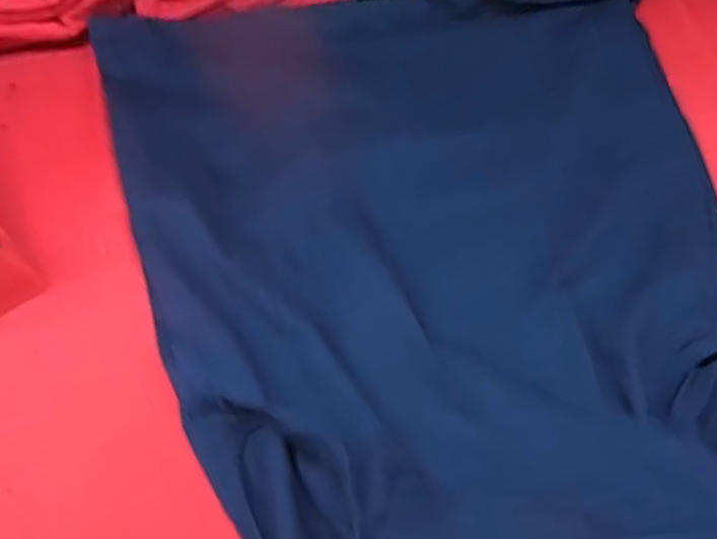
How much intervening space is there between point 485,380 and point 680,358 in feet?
0.47

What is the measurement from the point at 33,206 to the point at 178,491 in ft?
0.93

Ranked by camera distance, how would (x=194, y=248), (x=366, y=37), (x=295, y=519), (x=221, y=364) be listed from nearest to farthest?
1. (x=295, y=519)
2. (x=221, y=364)
3. (x=194, y=248)
4. (x=366, y=37)

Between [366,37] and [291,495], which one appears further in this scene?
[366,37]

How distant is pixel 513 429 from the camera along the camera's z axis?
44.8cm

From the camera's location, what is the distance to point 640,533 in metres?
0.34

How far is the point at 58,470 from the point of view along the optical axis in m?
0.50

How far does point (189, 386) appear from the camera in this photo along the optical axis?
1.633 feet

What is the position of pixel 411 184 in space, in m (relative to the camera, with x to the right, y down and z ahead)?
(0.049, -0.066, 0.591)

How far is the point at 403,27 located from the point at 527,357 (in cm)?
37.5

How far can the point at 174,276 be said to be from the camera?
54.5cm

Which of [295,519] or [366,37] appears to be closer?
[295,519]

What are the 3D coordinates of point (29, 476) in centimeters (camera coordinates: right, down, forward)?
(-21.9, 14.7, 50.3)

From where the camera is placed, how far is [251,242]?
553mm

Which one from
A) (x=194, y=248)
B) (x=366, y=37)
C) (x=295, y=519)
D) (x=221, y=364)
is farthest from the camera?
(x=366, y=37)

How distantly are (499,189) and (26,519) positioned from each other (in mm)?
420

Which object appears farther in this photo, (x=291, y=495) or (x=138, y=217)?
(x=138, y=217)

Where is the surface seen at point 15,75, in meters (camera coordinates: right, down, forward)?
(-0.292, -0.160, 0.725)

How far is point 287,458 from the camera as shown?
1.524 feet

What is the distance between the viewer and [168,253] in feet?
1.83

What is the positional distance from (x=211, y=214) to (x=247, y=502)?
0.23 metres

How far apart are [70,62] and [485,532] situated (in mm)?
586

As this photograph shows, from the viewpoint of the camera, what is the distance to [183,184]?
1.936 ft
